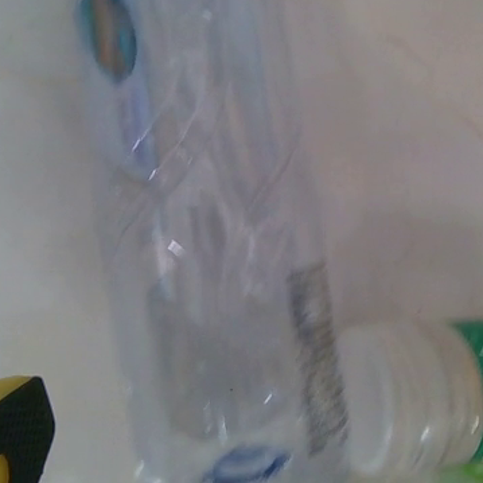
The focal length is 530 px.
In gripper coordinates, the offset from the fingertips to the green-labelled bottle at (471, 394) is 1.6 inches right, 1.2 inches down and 1.3 inches forward.
